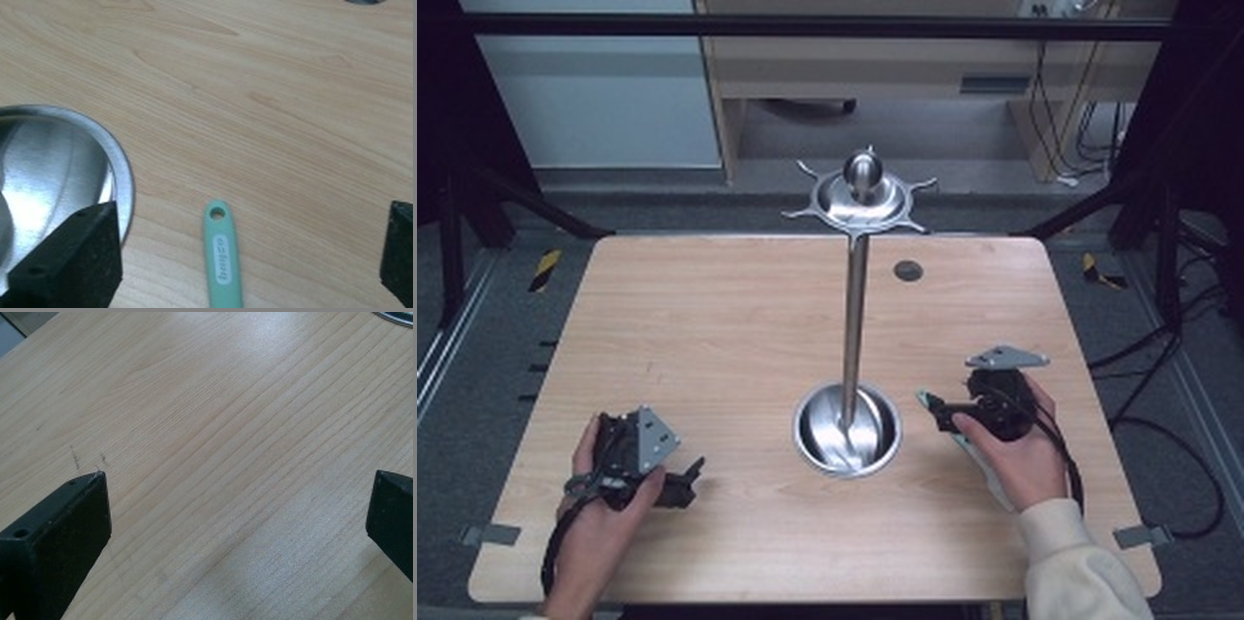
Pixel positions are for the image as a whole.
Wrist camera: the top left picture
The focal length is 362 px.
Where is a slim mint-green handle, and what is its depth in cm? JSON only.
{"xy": [226, 290], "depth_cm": 15.6}
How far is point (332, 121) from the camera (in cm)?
21.6
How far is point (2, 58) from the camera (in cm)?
25.2
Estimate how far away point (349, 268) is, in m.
0.168
